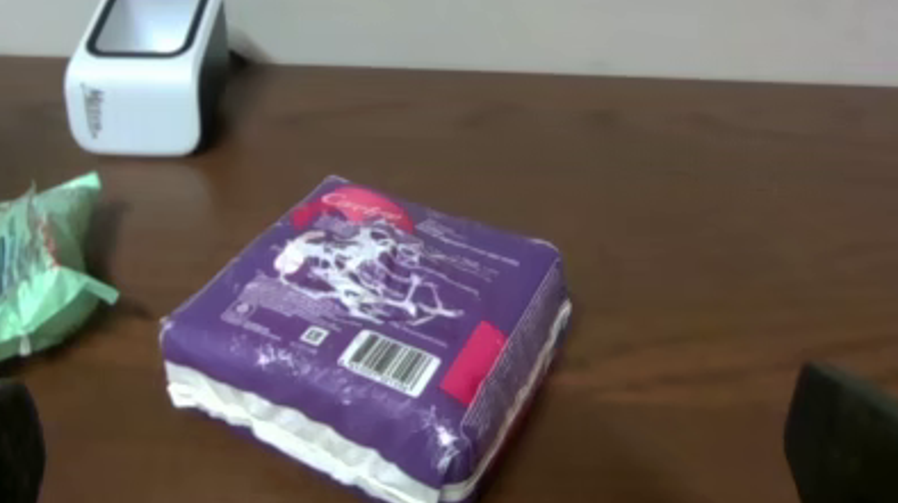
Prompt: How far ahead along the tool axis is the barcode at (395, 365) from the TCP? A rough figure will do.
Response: roughly 13 centimetres

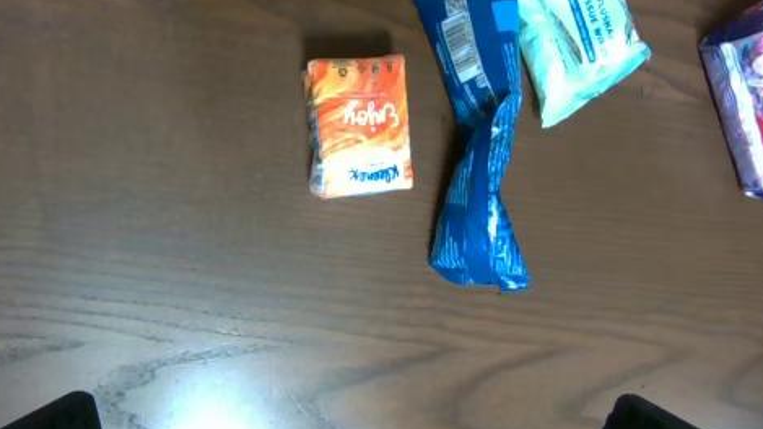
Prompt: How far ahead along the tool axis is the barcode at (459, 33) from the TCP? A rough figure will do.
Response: roughly 24 centimetres

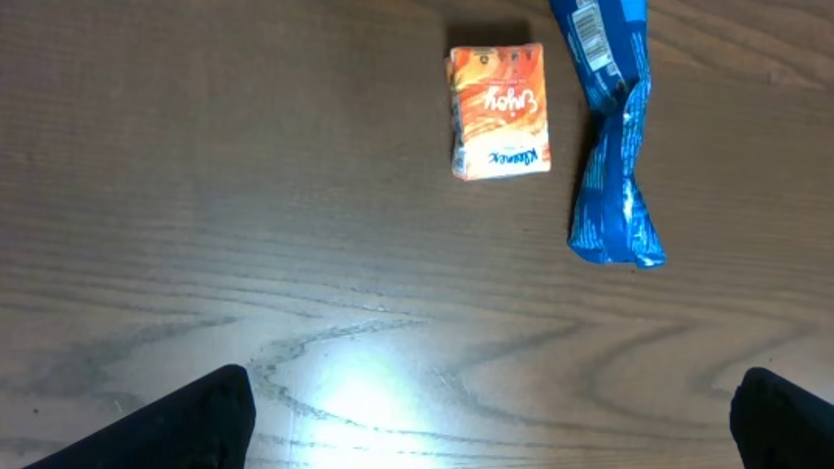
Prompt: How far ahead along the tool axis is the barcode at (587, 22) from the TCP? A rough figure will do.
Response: roughly 24 centimetres

